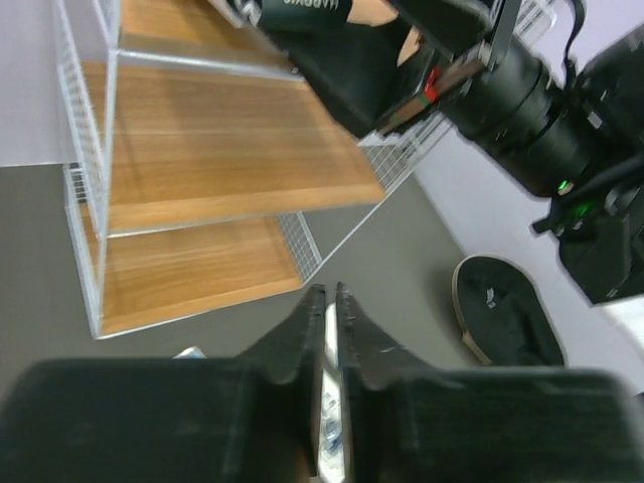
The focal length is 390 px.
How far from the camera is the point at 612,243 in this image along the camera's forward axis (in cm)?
22.3

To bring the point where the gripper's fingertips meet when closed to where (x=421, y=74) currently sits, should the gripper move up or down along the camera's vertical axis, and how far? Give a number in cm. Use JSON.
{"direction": "up", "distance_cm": 10.3}

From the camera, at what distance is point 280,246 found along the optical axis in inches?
25.81

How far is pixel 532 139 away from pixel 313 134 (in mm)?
278

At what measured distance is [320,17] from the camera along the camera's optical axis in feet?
0.642

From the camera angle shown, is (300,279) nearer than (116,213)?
No

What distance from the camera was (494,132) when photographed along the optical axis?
22.4 cm

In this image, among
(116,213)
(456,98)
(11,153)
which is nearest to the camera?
(456,98)

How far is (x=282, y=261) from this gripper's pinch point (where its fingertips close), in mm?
498

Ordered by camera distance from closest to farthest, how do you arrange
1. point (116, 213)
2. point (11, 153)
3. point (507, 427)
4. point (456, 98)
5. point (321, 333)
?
point (507, 427), point (321, 333), point (456, 98), point (116, 213), point (11, 153)

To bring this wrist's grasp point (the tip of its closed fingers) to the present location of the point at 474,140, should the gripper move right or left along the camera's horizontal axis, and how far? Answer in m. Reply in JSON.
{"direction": "right", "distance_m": 0.088}

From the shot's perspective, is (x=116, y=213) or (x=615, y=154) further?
(x=116, y=213)

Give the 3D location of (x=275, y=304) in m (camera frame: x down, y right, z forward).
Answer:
(0.097, -0.081, 0.612)

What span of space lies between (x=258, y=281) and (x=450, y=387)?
0.585 metres

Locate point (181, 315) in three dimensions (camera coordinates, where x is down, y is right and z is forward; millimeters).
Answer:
(99, -196, 527)

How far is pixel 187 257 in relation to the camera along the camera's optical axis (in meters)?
0.572

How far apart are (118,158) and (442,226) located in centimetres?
73.1

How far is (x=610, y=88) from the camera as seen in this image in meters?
0.201

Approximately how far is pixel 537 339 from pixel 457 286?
194 mm

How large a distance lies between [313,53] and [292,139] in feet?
0.768

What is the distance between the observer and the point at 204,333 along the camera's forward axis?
53.9 cm

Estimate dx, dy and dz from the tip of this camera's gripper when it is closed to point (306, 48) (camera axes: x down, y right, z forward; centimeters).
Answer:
(-12.0, -1.2, 5.5)

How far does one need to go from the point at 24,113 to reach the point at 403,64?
1.616ft

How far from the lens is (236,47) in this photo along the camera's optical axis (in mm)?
208

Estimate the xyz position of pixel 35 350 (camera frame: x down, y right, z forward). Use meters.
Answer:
(0.123, -0.331, 0.441)

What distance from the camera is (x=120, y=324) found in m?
0.485

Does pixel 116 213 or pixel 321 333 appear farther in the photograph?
pixel 116 213
